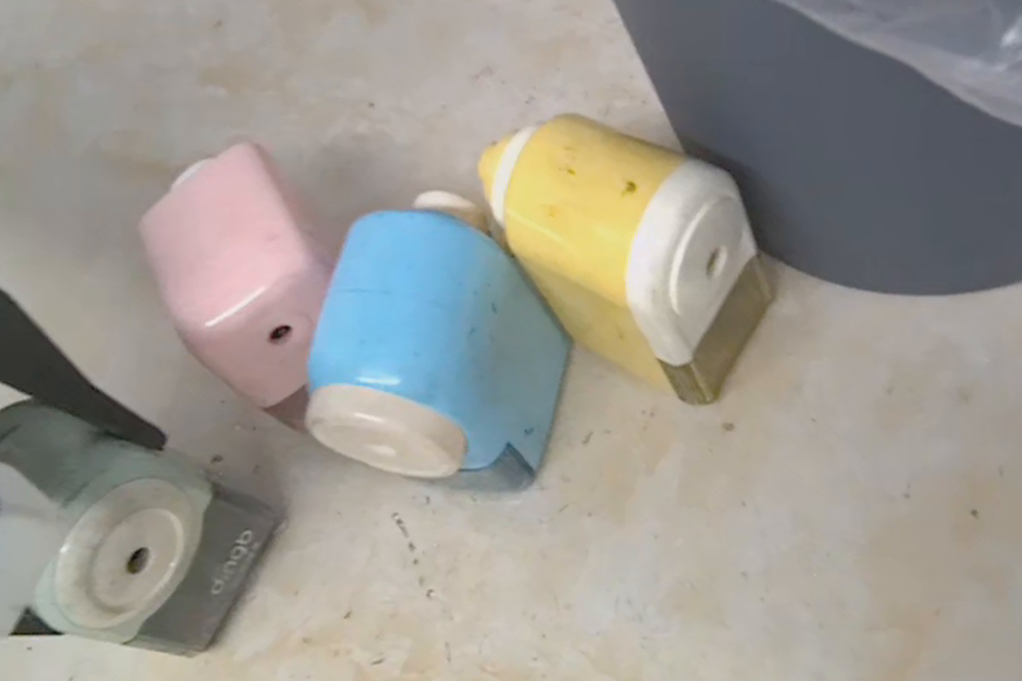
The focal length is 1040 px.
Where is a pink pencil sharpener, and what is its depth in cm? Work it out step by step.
Position in the image: (240, 264)
Edges: (181, 334), (323, 250)
Size in pixels = sqrt((323 - 181)^2 + (334 - 250)^2) = 165 px
True size: about 5.3 cm
Distance from the camera = focal length * true size / size in pixels = 1040 * 5.3 / 165 = 33.4 cm
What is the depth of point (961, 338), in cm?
32.9
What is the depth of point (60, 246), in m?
0.475
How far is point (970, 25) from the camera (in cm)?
16.4
